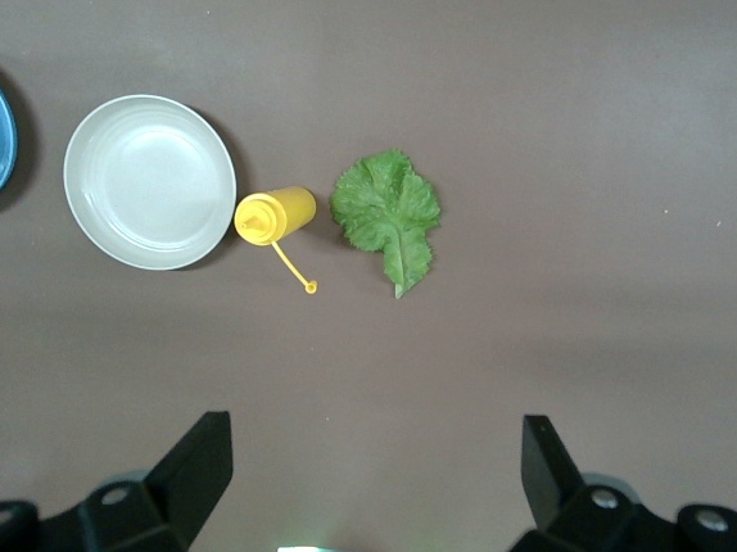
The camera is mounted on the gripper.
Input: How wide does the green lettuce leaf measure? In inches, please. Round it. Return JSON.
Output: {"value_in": 6}
